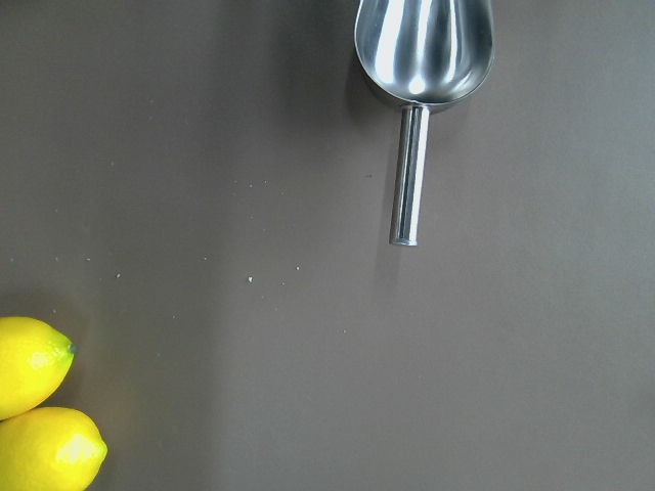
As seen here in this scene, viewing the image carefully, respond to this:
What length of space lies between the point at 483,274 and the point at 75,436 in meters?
0.314

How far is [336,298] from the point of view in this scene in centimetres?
36.6

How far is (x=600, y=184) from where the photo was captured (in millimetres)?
377

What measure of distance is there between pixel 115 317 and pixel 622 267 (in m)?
0.401

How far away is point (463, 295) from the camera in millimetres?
373

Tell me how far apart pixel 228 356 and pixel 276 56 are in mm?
230

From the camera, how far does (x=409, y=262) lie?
1.211ft

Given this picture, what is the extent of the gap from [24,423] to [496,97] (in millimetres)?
408

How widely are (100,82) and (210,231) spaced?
0.134m

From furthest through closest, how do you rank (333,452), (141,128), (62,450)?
(333,452) → (141,128) → (62,450)

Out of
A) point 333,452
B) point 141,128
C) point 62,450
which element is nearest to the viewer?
point 62,450

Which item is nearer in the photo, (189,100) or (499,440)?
(189,100)

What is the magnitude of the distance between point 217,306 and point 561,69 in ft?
1.064

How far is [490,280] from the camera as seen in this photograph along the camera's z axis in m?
0.374

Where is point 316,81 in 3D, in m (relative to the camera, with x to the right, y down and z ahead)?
(-0.009, -0.123, 0.357)

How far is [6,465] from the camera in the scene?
296 millimetres

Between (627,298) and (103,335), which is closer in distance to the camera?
(103,335)

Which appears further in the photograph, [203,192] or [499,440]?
[499,440]

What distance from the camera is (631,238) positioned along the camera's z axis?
0.381 m

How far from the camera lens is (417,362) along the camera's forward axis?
1.226ft

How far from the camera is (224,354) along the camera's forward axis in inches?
14.26

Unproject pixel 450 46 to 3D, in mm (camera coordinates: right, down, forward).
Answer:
(87, -141, 336)

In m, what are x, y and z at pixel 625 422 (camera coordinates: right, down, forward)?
(0.245, 0.148, 0.389)
